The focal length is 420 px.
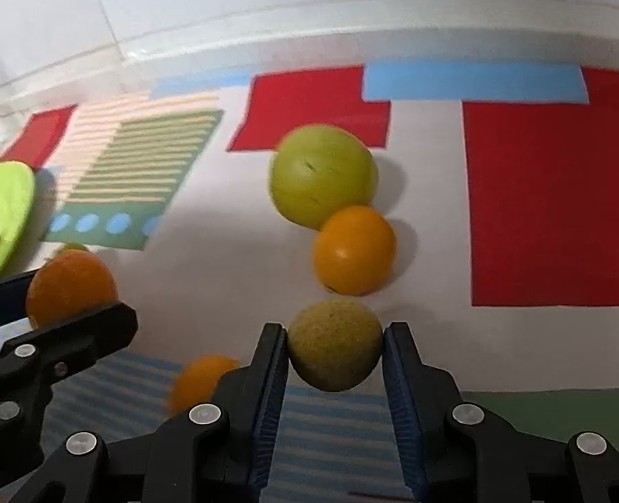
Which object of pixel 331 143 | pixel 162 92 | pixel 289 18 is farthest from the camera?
pixel 162 92

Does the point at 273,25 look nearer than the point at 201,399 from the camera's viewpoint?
No

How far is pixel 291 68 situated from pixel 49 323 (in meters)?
0.26

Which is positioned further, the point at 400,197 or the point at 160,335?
the point at 400,197

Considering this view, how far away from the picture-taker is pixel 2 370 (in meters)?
0.09

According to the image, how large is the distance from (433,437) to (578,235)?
15.1 centimetres

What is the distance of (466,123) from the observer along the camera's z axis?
238 mm

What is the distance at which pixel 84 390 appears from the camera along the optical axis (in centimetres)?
17.3

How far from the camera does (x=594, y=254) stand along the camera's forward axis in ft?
0.53

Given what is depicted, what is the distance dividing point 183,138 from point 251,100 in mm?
58

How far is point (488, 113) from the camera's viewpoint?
9.36 inches

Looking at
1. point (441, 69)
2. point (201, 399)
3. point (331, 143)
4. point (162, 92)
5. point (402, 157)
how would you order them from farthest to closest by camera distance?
point (162, 92), point (441, 69), point (402, 157), point (331, 143), point (201, 399)

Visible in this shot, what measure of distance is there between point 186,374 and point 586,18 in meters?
0.33

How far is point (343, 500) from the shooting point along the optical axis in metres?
0.12

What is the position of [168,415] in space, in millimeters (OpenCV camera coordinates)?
(-59, 69, 159)

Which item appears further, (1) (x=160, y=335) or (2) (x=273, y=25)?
(2) (x=273, y=25)

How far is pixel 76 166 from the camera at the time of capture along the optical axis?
31.3 centimetres

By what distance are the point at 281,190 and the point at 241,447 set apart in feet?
0.44

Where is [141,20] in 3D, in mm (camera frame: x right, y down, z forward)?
(-154, -202, 313)

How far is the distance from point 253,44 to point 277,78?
0.04m

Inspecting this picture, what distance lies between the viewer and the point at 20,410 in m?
0.09

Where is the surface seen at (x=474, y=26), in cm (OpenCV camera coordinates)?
(11.4, -15.5, 24.5)

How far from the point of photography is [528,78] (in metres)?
0.24
